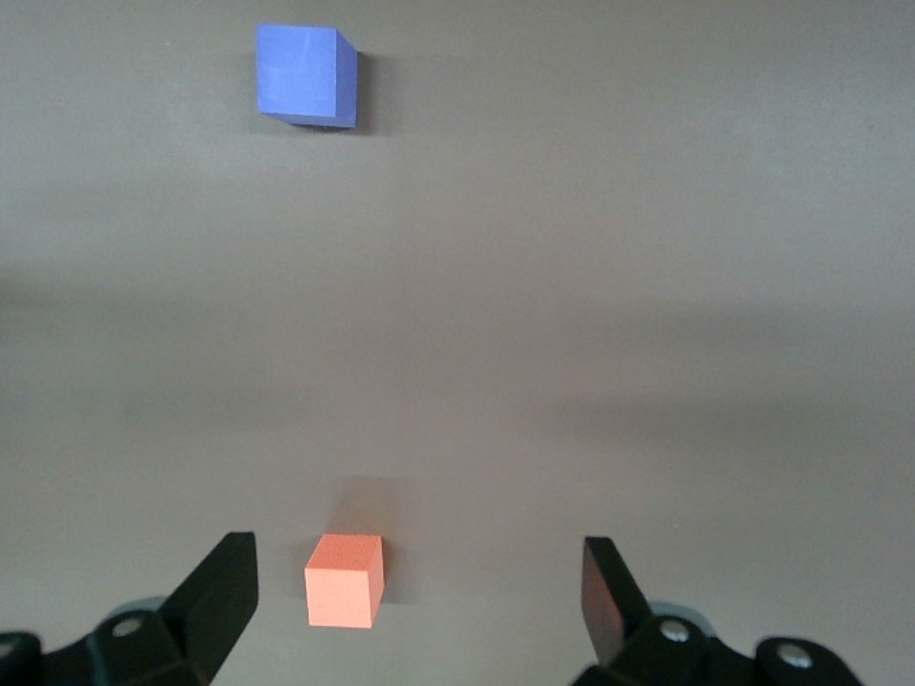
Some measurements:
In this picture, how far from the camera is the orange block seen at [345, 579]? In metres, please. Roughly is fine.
~0.51 metres.
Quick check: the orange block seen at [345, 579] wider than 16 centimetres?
No.
